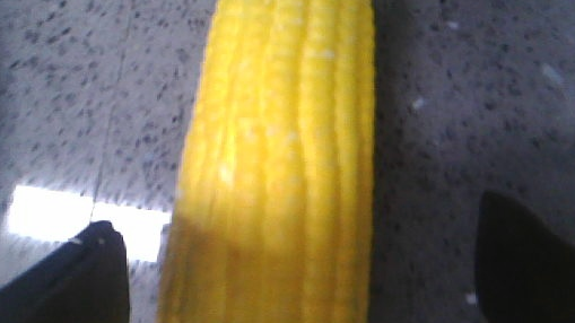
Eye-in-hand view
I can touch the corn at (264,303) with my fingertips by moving 0.9 centimeters left, 0.8 centimeters down and 0.4 centimeters back.
